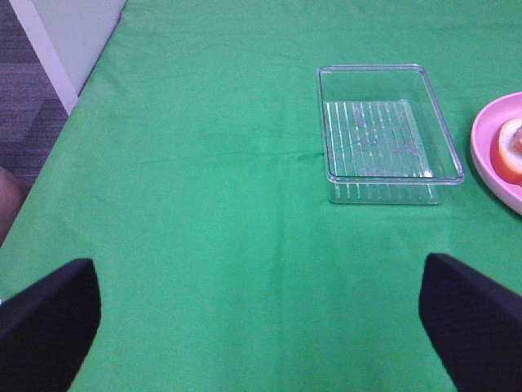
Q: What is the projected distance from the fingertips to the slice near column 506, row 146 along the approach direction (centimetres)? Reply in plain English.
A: The gripper's remaining advance to be level with the slice near column 506, row 146 is 33 cm.
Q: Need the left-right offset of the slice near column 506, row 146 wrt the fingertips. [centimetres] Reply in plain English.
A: The lateral offset of the slice near column 506, row 146 from the gripper fingertips is 28 cm right.
